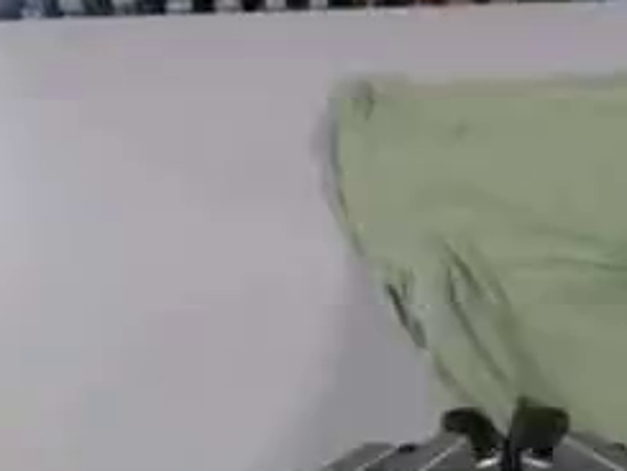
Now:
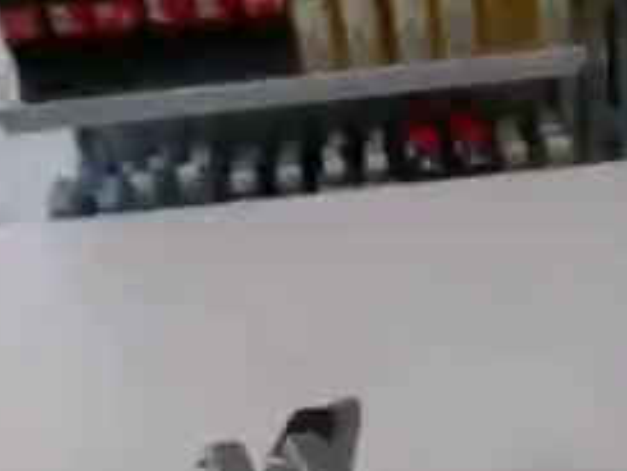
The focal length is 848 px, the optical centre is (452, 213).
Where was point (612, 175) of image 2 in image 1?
[573, 13]
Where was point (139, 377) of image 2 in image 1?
[100, 171]
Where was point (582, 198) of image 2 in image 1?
[535, 33]
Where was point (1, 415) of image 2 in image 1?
out of view
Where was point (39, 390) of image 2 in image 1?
out of view
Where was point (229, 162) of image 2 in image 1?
out of view
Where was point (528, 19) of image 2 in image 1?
out of view
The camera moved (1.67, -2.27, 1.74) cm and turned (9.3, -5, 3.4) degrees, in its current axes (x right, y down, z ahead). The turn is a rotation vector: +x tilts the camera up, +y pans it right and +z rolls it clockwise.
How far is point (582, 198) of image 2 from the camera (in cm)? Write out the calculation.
Match in image 1: (535, 33)
Lens distortion: small
Without the rotation = (535, 33) rotated by (-9.3, 5, -3.4) degrees = (601, 165)
Parallax in y = 165 - 198 = -33 px
Pixels from centre = 165 - 213 = -48 px
Depth = (focal length · move down - pixels from centre · move ahead) / parallax = (848 · (-2.27) - (-48) · 1.74) / (-33) = (-1924.96 - (-83.52)) / (-33) = -1841.44 / (-33) = 55.8 cm
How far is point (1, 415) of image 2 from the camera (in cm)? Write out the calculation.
Match in image 1: out of view, so can't triangulate
Estimated depth ≈ 38.8 cm
